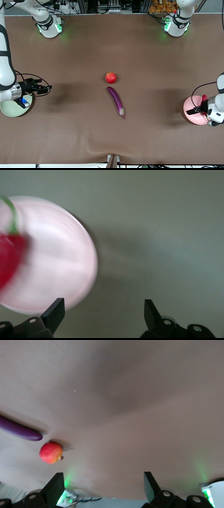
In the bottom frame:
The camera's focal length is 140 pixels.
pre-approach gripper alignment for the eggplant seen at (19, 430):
29.4 cm left / 0.8 cm up
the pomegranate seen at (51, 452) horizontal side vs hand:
left
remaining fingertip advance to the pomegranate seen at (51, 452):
31.0 cm
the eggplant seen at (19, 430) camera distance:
44.2 cm
